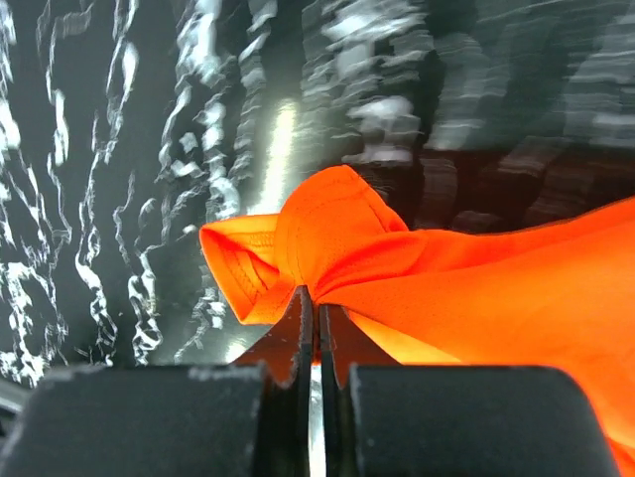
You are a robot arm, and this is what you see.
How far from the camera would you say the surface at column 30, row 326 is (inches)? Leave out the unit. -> 15.5
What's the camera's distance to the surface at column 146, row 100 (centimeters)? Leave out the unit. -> 27.7
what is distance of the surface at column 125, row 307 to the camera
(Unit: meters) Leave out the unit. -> 0.354
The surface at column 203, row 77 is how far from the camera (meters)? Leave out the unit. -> 0.261
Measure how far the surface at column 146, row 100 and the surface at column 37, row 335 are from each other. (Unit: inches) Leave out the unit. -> 11.2
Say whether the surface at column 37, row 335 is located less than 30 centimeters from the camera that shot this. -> no
